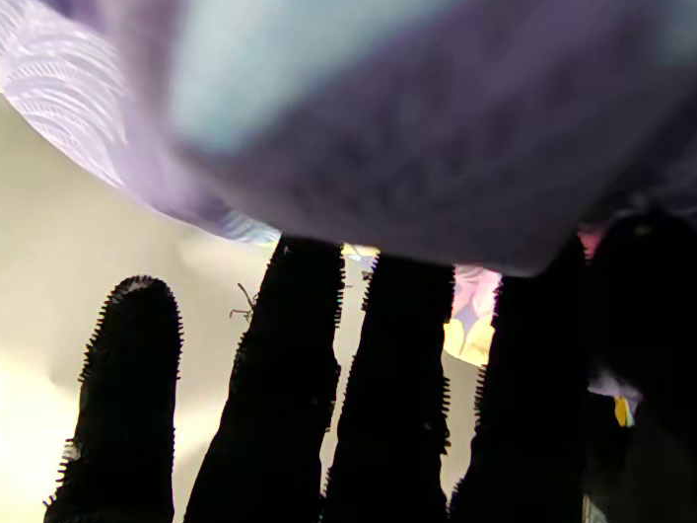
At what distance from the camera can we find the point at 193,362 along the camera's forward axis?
0.728 meters

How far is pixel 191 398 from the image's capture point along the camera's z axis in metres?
0.722

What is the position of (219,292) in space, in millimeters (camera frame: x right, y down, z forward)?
(-183, 43, 764)

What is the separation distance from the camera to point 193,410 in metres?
0.724

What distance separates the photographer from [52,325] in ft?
1.877

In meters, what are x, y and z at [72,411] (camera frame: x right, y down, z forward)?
(-0.305, 0.166, 0.601)

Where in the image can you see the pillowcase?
(417, 70)

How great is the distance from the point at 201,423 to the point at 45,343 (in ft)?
0.782

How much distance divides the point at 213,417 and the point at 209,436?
24 mm

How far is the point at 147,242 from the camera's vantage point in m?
0.663

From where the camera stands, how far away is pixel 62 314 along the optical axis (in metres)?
0.578

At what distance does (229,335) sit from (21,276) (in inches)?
11.37

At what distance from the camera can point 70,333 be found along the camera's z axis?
58.8 cm

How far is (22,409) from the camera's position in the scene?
0.563m
